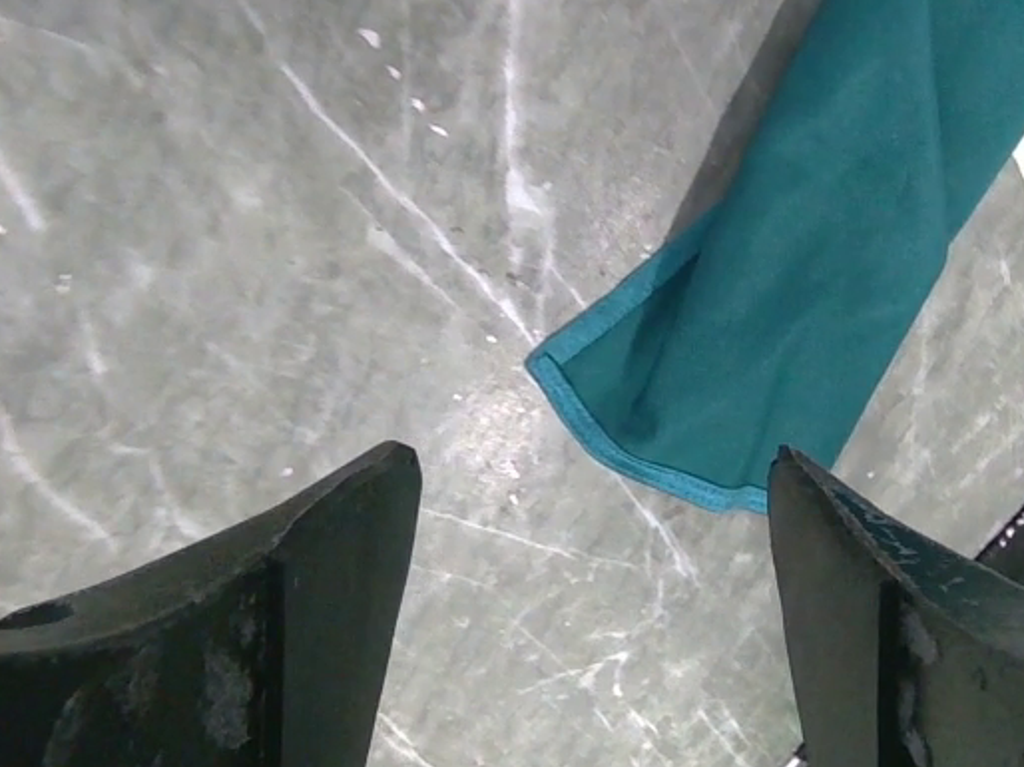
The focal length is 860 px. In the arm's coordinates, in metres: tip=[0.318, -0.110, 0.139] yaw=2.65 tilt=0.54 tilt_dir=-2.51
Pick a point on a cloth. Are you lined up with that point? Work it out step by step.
Cloth: pixel (718, 365)
Spot straight below the gripper: (501, 253)
Offset right in the image ≈ 0.063 m
Offset up in the image ≈ -0.033 m
Image right, in the arm's axes = (cos(yaw), sin(yaw)) = (cos(2.65), sin(2.65)) = (-0.882, 0.472)
Image up, in the arm's axes = (-sin(yaw), cos(yaw)) = (-0.472, -0.882)
Move = offset right * image right + offset up * image up = 0.063 * (-0.882, 0.472) + (-0.033) * (-0.472, -0.882) = (-0.040, 0.059) m
Goal = tip + move = (0.318, -0.110) + (-0.040, 0.059) = (0.278, -0.051) m
Distance to move = sqrt((-0.040)^2 + 0.059^2) = 0.071 m
Lined up (within 0.02 m)? 0.071 >= 0.02, so no
